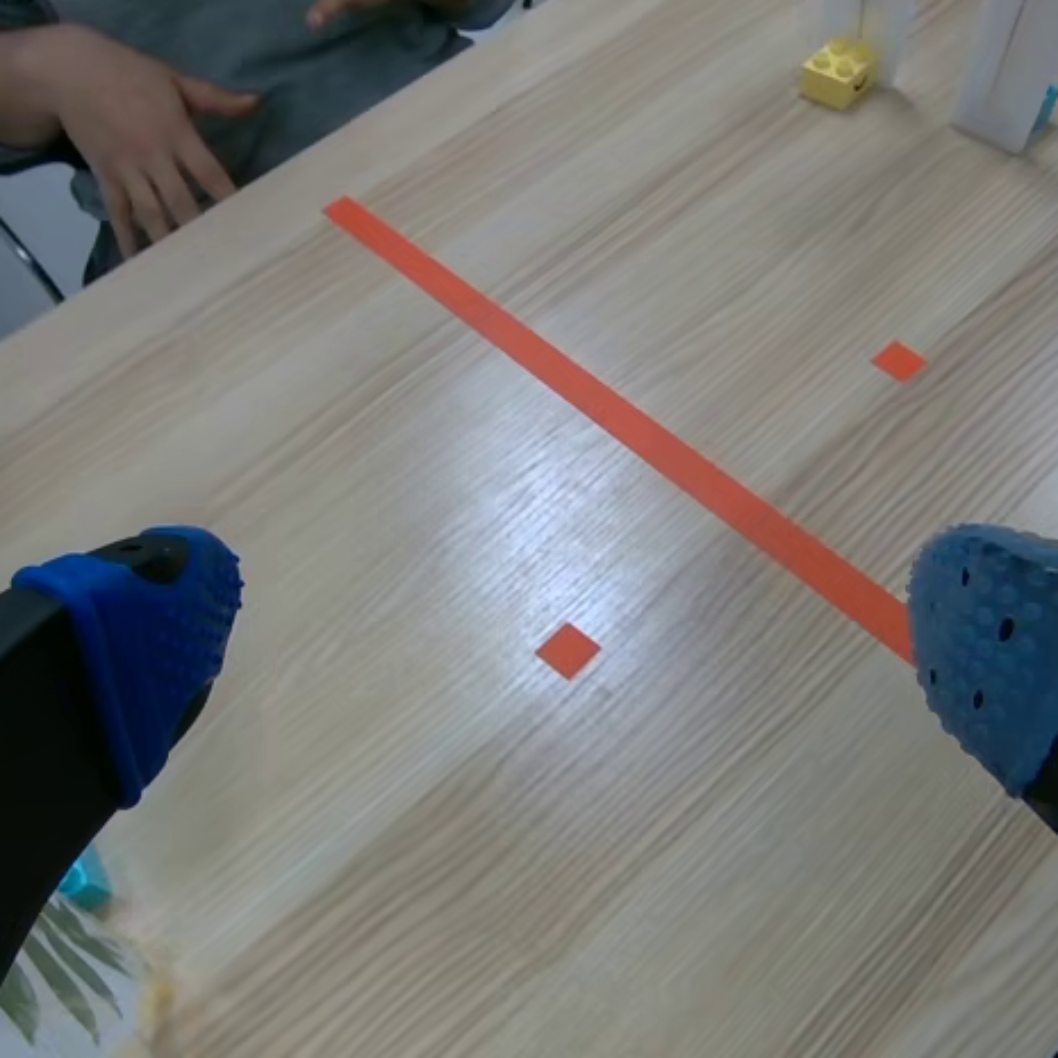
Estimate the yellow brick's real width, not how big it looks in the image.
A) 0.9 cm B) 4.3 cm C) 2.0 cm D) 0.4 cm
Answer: B) 4.3 cm
